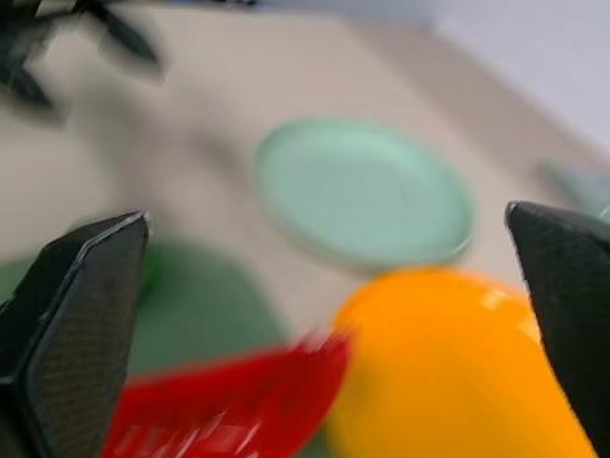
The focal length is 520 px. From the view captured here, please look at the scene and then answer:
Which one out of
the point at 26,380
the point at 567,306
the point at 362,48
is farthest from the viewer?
the point at 362,48

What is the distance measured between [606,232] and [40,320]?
80mm

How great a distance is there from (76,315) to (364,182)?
41.8 centimetres

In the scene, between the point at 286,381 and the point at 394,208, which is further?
the point at 394,208

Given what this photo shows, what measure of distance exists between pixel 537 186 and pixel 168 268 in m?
0.408

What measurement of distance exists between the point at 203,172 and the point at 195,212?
0.170 feet

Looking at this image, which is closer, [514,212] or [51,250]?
[51,250]

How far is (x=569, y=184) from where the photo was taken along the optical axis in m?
0.558

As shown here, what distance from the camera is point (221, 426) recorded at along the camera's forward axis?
21.0 cm

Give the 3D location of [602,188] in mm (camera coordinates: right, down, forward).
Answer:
(321, -45, 565)

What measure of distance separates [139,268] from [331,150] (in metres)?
0.416

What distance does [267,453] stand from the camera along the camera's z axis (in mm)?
222

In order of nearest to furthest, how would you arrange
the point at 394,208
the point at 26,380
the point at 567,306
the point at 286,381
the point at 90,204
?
the point at 26,380 < the point at 567,306 < the point at 286,381 < the point at 90,204 < the point at 394,208

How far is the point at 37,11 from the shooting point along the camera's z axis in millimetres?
267

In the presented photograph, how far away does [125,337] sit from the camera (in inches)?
3.38

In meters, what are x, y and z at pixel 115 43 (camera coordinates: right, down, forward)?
(-0.117, -0.114, 0.303)

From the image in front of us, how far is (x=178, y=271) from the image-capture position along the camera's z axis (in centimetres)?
33.8

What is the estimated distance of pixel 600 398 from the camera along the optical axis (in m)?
0.077

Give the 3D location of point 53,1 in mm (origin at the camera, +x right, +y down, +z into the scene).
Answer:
(-142, -128, 274)

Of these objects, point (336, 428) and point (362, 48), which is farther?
point (362, 48)

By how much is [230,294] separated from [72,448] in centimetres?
27.0

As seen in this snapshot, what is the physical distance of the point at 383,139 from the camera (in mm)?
522

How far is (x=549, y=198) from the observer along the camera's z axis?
54.6 centimetres
